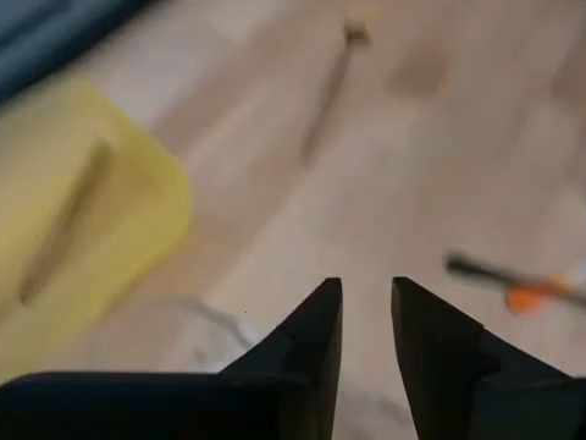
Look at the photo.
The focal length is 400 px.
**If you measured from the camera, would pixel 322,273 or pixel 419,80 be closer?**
Pixel 322,273.

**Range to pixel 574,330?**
About 0.276 m.

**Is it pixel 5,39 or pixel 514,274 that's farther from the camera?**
Pixel 5,39.

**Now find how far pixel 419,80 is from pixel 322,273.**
About 0.223 m.

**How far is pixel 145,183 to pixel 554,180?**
About 0.351 m.

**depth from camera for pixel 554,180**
About 0.333 m.

